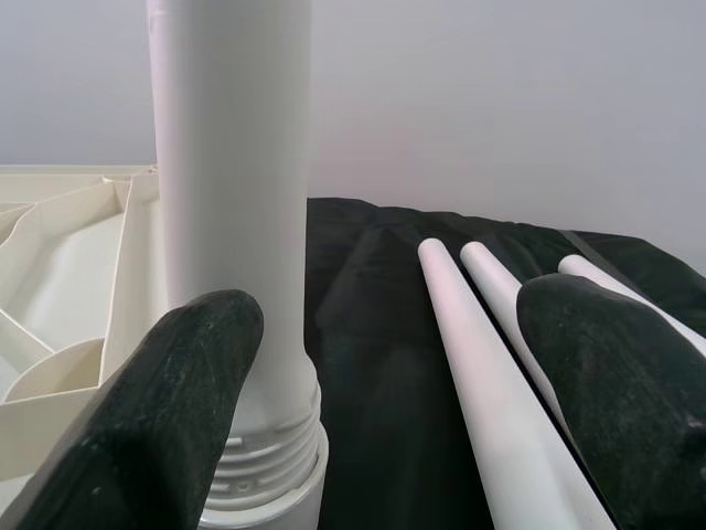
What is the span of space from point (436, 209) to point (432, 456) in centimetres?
44.0

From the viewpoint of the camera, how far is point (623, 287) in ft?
1.11

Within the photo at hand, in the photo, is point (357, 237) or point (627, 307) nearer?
point (627, 307)

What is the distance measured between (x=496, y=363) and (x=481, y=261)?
0.16 m

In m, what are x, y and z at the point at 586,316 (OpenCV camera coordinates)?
(0.040, 0.009, 0.076)

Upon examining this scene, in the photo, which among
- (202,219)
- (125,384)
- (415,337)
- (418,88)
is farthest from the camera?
(418,88)

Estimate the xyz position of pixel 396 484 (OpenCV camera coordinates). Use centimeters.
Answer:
(1.8, 9.1, 18.2)

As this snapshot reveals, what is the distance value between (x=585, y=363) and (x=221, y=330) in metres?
0.06

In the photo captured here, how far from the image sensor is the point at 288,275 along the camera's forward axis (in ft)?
0.35

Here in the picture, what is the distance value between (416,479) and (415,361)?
87 mm

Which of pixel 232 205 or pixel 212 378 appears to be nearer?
pixel 212 378

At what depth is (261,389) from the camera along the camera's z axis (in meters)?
0.11

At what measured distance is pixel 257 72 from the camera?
0.10 m

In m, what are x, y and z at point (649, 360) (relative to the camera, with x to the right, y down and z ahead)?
(0.042, 0.014, 0.062)

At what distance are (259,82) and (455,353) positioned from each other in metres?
0.19

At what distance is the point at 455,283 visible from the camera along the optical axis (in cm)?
31.7

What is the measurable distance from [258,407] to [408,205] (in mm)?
519

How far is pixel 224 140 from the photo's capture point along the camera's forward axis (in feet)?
0.33

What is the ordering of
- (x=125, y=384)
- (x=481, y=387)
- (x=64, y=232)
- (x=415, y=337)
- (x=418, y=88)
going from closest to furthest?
(x=125, y=384), (x=481, y=387), (x=415, y=337), (x=64, y=232), (x=418, y=88)

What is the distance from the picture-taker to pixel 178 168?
101 mm

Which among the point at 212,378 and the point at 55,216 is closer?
the point at 212,378

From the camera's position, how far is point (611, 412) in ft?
0.22

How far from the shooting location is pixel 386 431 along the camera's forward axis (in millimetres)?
211
